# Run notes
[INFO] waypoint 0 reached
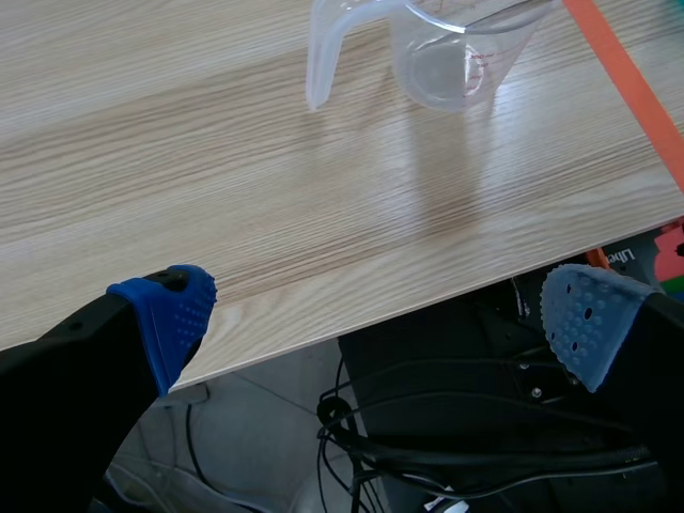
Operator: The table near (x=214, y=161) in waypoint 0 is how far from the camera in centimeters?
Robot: 27.8 cm.
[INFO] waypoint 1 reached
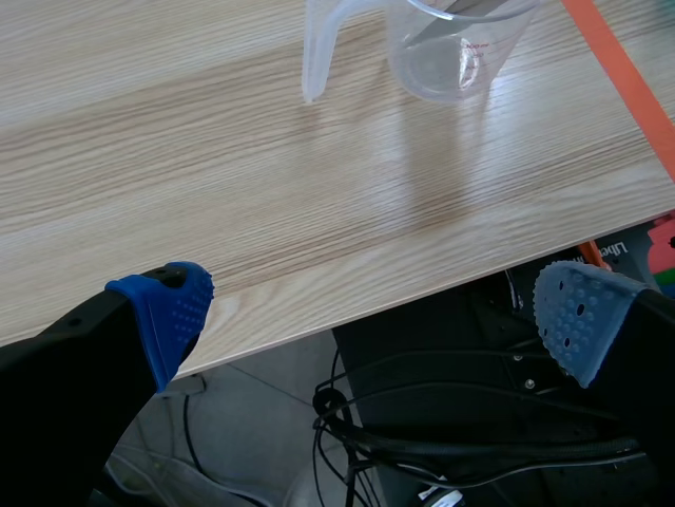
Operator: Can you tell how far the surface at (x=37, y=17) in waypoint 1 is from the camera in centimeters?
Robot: About 31.5 cm.
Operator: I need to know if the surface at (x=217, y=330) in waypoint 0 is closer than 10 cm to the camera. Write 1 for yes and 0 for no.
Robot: 0
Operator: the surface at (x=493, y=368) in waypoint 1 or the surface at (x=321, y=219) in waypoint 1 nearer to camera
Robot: The surface at (x=321, y=219) in waypoint 1 is the nearer one.
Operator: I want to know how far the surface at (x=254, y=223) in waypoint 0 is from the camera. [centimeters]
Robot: About 26.5 cm from the camera.
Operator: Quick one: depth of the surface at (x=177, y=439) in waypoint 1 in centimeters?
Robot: Close to 91.3 cm.
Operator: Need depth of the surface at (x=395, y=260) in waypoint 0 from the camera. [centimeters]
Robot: The surface at (x=395, y=260) in waypoint 0 sits about 25.5 cm away.
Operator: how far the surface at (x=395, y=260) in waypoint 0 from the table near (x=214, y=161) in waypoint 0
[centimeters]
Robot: Looks like 13.7 cm.
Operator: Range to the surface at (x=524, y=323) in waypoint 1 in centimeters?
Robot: Approximately 44.7 cm.
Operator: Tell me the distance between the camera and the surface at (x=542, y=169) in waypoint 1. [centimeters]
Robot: Roughly 26.2 cm.
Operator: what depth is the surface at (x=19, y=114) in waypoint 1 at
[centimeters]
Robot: Approximately 29.2 cm.
